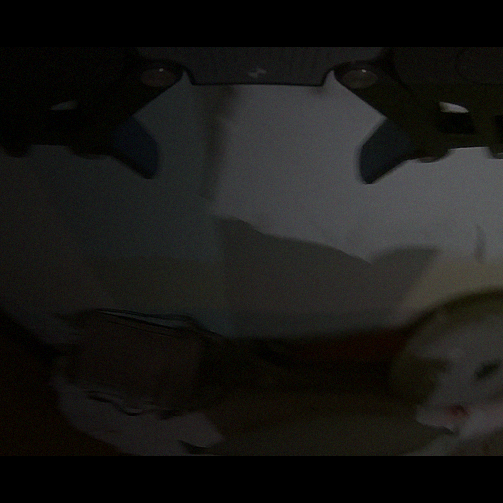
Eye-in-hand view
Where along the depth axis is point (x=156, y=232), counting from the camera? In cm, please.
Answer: Around 33.8 cm
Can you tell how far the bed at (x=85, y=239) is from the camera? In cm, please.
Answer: Around 35.3 cm
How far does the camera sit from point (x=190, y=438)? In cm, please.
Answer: Around 60.2 cm
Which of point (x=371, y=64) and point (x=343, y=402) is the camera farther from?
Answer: Point (x=343, y=402)
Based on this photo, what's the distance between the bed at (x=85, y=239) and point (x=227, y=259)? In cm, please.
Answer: Around 16.4 cm
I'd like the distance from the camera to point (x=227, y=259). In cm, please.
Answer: Around 37.2 cm
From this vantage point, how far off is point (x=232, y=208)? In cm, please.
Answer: Around 28.2 cm
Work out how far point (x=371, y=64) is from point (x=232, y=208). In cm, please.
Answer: Around 23.3 cm
